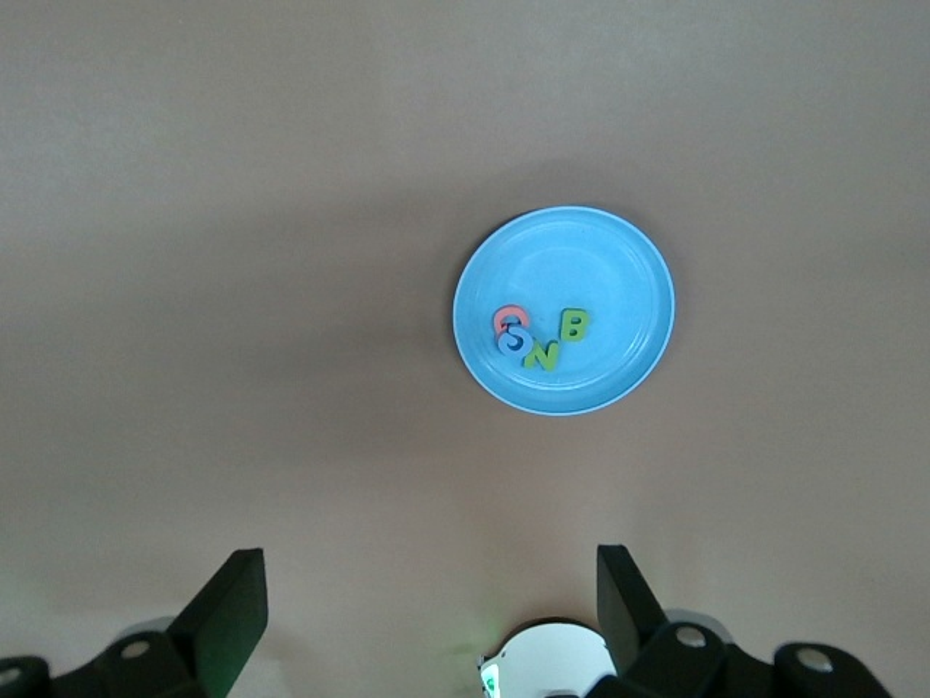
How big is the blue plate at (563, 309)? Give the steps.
Real span: about 19.6 cm
Edges: (454, 311), (673, 311)
Apparent span = 673 - 454 = 219 px
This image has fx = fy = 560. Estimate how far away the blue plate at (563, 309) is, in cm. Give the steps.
Distance from the camera = focal length * real span / apparent span = 560 * 19.6 / 219 = 50.1 cm
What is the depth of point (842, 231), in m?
0.49
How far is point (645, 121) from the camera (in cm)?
46.2
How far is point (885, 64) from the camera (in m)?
0.44
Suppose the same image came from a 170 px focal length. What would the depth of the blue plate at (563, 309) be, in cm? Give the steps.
Distance from the camera = focal length * real span / apparent span = 170 * 19.6 / 219 = 15.2 cm
